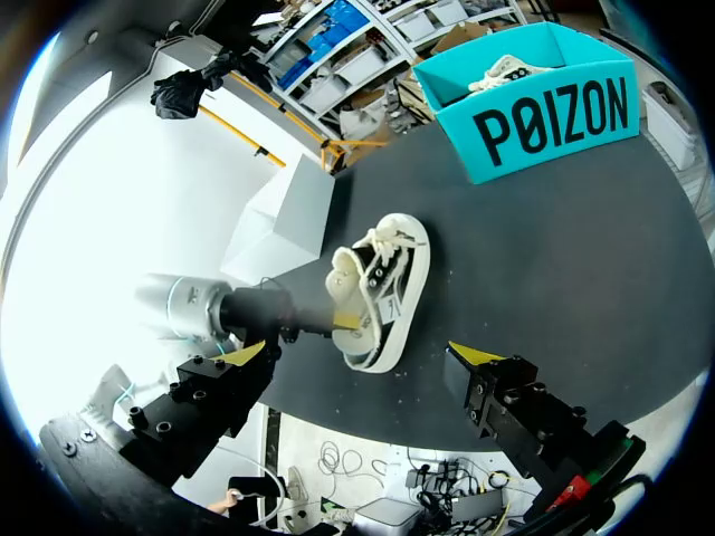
the shoe located at [375, 279] width (real):
5.1 inches.
longest side of the shoe located at [375, 279]:
9.3 inches.
the teal shoebox located at [495, 134] depth from viewpoint:
10.2 inches.
straight-line distance the teal shoebox located at [495, 134] to the shoe located at [375, 279]:
10.7 inches.
